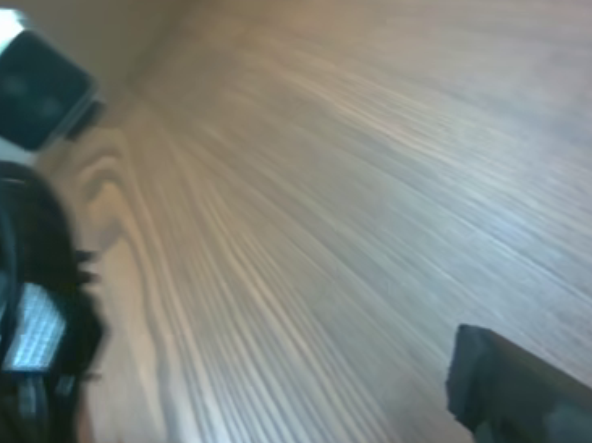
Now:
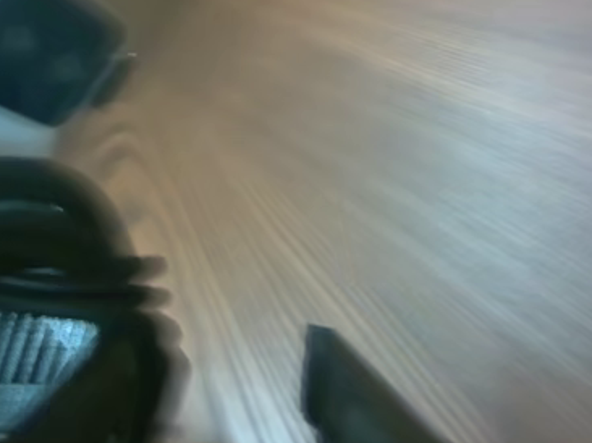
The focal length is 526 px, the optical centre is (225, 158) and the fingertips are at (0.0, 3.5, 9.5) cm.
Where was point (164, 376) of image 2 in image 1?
[99, 339]
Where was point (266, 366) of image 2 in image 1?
[216, 379]
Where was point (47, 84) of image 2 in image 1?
[32, 119]
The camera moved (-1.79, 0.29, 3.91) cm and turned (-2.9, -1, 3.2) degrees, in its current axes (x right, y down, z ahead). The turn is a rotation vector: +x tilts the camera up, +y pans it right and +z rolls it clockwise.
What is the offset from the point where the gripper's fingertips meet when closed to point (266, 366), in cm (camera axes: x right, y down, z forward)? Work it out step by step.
In image 1: (216, 379)
Lens distortion: small
With the camera's turn undone = (216, 379) rotated by (2.9, 1, -3.2) degrees = (237, 348)
Disparity in x = 237 - 266 = -29 px
Pixels from centre = 237 - 225 = 12 px
Depth = (focal length × move right - pixels from centre × move ahead) / disparity = (526 × (-1.79) - 12 × 3.91) / (-29) = (-941.54 - 46.92) / (-29) = -988.46 / (-29) = 34.1 cm
Right of the camera = (x - centre x) × depth / focal length = (266 - 225) × 34.1 / 526 = 2.7 cm
Down from the camera = (y - centre y) × depth / focal length = (366 - 158) × 34.1 / 526 = 13.5 cm
From the fingertips = (right, down, depth) - fingertips = (2.7, 13.5, 34.1) - (0.0, 3.5, 9.5) = (2.7, 10.0, 24.6) cm
Is that point where the fingertips would close? no
